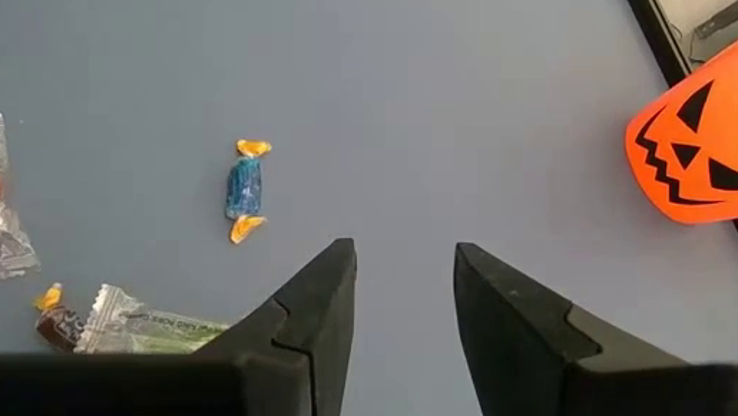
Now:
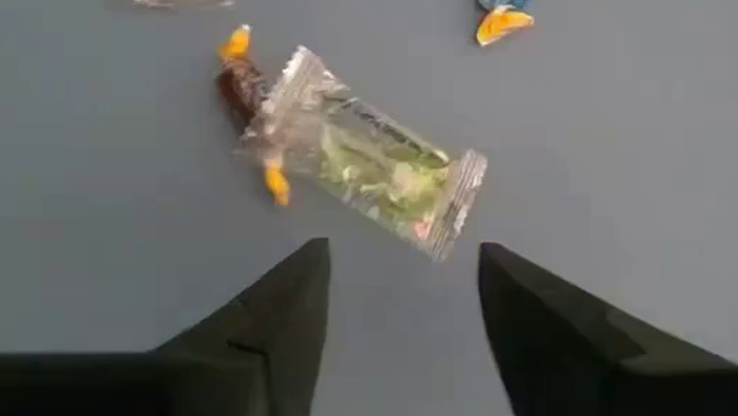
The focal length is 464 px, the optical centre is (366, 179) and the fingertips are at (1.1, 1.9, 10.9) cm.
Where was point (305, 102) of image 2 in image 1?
[114, 323]
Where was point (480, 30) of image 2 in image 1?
[233, 234]
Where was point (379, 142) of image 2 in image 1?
[176, 334]
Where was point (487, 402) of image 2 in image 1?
out of view
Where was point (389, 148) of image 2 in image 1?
[184, 335]
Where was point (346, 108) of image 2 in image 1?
[146, 319]
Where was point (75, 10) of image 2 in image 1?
out of view
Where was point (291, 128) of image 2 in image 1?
[107, 345]
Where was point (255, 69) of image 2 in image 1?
[70, 311]
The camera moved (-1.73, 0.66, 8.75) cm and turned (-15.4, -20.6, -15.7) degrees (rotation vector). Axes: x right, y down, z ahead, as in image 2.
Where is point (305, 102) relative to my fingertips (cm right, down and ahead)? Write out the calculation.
Match in image 1: (114, 323)
Lens distortion: small
Corrected for the turn = (114, 323) rotated by (15.4, 20.6, 15.7) degrees = (296, 144)
Parallax in y = 144 − 102 = 42 px
Pixels from centre = 144 − 179 = -35 px
Depth = (focal length × move down − pixels from centre × move ahead) ÷ parallax = (464 × 0.66 − (-35) × 8.75) ÷ 42 = (306.24 − (-306.25)) ÷ 42 = 612.49 ÷ 42 = 14.6 cm
Right of the camera = (x − centre x) × depth ÷ focal length = (305 − 366) × 14.6 ÷ 464 = -1.9 cm
Down from the camera = (y − centre y) × depth ÷ focal length = (102 − 179) × 14.6 ÷ 464 = -2.4 cm
From the fingertips = (right, down, depth) − fingertips = (-1.9, -2.4, 14.6) − (1.1, 1.9, 10.9) = (-3.0, -4.3, 3.7) cm
Between the fingers? no
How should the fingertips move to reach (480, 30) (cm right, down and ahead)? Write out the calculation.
Match in image 1: (233, 234)
Lens distortion: small
Corrected for the turn = (233, 234) rotated by (15.4, 20.6, 15.7) degrees = (409, 94)
Parallax in x = 409 − 480 = -71 px
Pixels from centre = 409 − 366 = 43 px
Depth = (focal length × move right − pixels from centre × move ahead) ÷ parallax = (464 × (-1.73) − 43 × 8.75) ÷ (-71) = (-802.72 − 376.25) ÷ (-71) = -1178.97 ÷ (-71) = 16.6 cm
Right of the camera = (x − centre x) × depth ÷ focal length = (480 − 366) × 16.6 ÷ 464 = 4.1 cm
Down from the camera = (y − centre y) × depth ÷ focal length = (30 − 179) × 16.6 ÷ 464 = -5.3 cm
From the fingertips = (right, down, depth) − fingertips = (4.1, -5.3, 16.6) − (1.1, 1.9, 10.9) = (3.0, -7.2, 5.7) cm
Between the fingers? no
